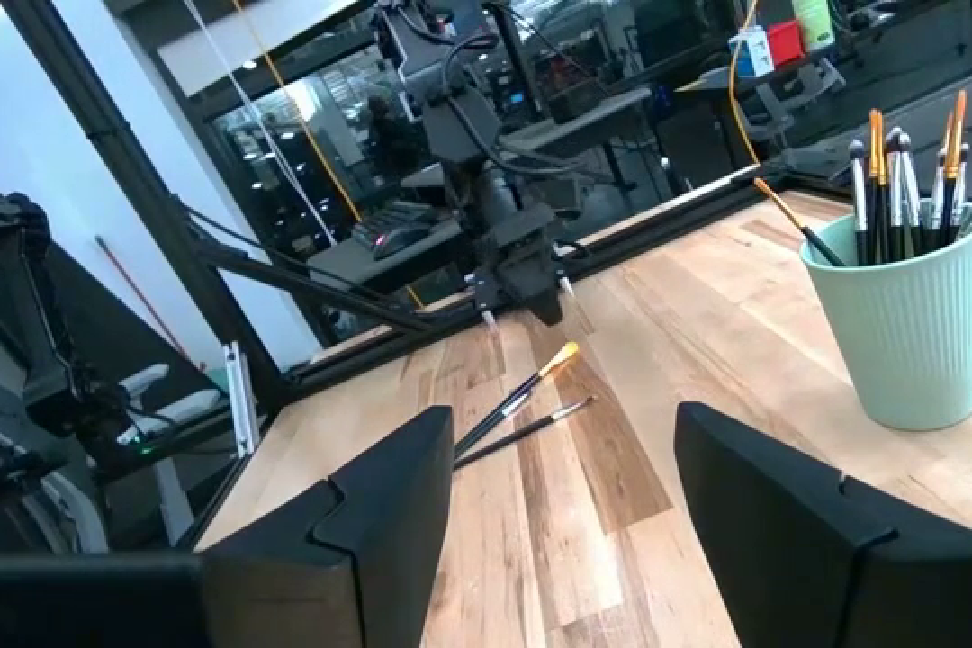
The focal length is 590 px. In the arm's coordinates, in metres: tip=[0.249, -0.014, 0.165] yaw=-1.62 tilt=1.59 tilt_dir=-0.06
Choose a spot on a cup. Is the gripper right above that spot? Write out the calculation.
Cup: at (906, 305)
Where the gripper would land: below the picture
Offset right in the picture ≈ 0.146 m
Offset up in the picture ≈ 0.167 m
Picture right, in the arm's axes = (cos(yaw), sin(yaw)) = (cos(-1.62), sin(-1.62)) = (-0.049, -0.999)
Picture up, in the arm's axes = (-sin(yaw), cos(yaw)) = (0.999, -0.049)
Move = offset right × picture right + offset up × picture up = 0.146 × (-0.049, -0.999) + 0.167 × (0.999, -0.049) = (0.160, -0.154) m
New position = tip + move = (0.249, -0.014) + (0.160, -0.154) = (0.409, -0.168) m
Distance to move = √(0.160² + (-0.154)²) = 0.222 m
Lined up (within 0.02 m)? 0.222 ≥ 0.02, so no
